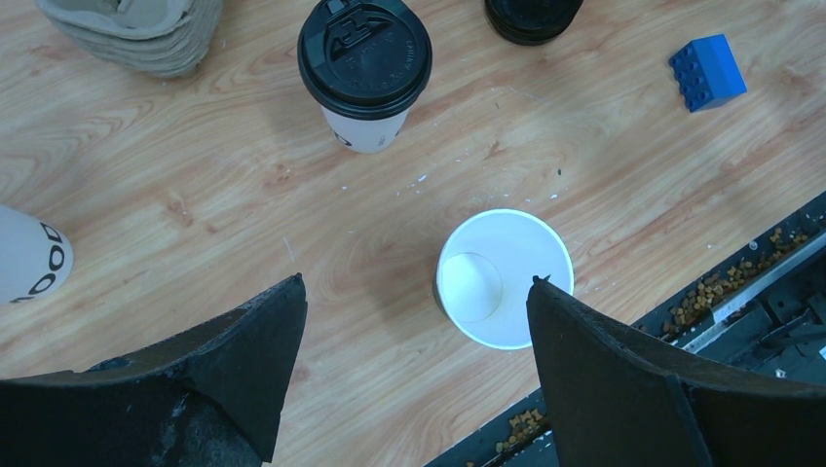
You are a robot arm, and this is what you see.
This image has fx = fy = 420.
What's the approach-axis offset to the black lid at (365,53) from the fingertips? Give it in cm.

The black lid at (365,53) is 18.4 cm ahead.

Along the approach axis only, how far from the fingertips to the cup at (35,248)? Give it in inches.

3.7 in.

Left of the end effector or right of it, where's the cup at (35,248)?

Confirmed: left.

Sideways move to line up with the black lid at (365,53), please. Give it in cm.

3.5 cm left to line up with the black lid at (365,53).

